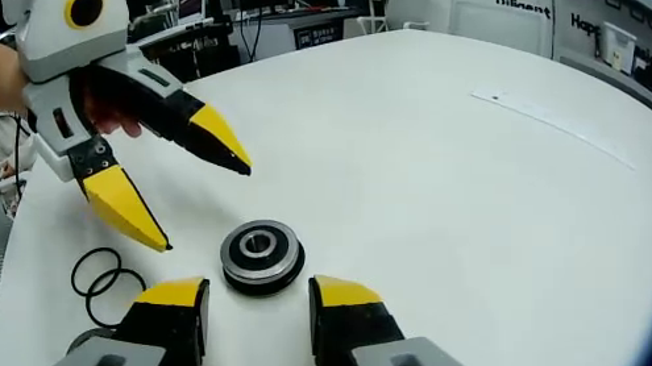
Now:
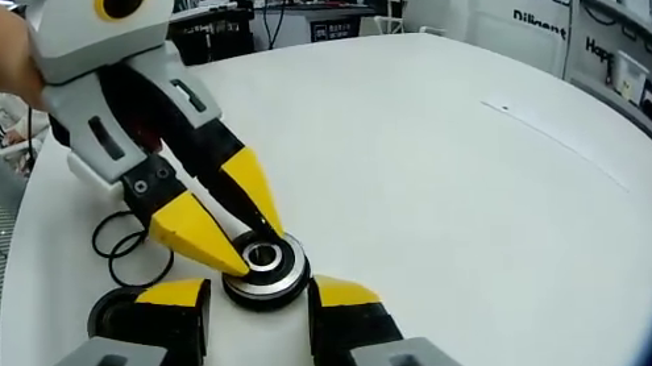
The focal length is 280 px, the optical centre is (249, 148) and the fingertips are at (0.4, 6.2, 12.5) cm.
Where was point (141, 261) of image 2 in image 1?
[118, 299]
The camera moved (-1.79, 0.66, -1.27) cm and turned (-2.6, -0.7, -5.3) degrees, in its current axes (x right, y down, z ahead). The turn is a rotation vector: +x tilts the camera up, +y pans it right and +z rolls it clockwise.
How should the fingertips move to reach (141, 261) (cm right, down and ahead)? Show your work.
Match in image 1: (118, 299)
Lens distortion: too large to triangulate
Depth ≈ 15.3 cm
Right of the camera ≈ -6.6 cm
Down from the camera ≈ 6.9 cm
Offset = (right, down, depth) - fingertips = (-6.6, 6.9, 15.3) - (0.4, 6.2, 12.5) = (-7.0, 0.7, 2.8) cm
Is that point where the fingertips would close? no
